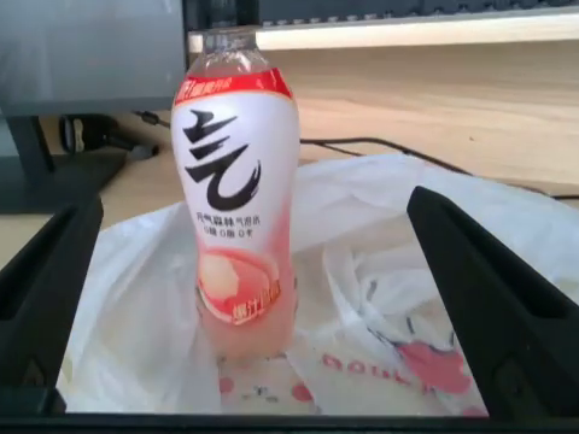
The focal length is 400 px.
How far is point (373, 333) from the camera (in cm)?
25.5
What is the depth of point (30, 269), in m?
0.087
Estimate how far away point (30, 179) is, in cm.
55.0
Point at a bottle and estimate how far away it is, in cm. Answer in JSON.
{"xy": [235, 113], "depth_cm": 17.9}
